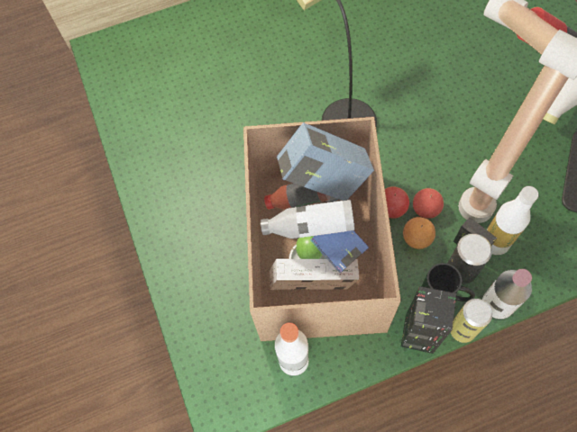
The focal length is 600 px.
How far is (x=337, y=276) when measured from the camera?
1.179 metres

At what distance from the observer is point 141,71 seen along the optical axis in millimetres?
1551

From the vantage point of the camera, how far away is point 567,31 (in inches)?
49.53

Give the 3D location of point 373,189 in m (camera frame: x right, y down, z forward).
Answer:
(0.175, -0.055, 1.240)

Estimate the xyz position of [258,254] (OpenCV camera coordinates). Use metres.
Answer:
(-0.064, 0.081, 1.275)

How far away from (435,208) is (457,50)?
1.589ft

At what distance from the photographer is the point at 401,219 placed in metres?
1.345

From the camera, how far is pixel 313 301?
4.169 ft

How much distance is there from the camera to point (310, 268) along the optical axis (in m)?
1.175

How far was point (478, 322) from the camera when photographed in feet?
3.624

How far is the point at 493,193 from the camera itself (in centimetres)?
120.8

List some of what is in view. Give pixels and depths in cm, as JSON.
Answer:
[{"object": "can", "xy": [471, 320], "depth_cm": 110.7}, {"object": "bottle", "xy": [294, 197], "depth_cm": 124.2}, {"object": "box", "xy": [340, 247], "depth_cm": 116.3}]

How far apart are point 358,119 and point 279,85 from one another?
0.376m

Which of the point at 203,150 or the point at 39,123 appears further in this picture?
the point at 39,123

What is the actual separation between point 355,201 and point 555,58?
0.532 metres

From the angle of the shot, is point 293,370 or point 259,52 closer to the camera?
point 293,370

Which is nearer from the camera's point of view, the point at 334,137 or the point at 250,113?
the point at 334,137

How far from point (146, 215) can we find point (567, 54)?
0.909 metres
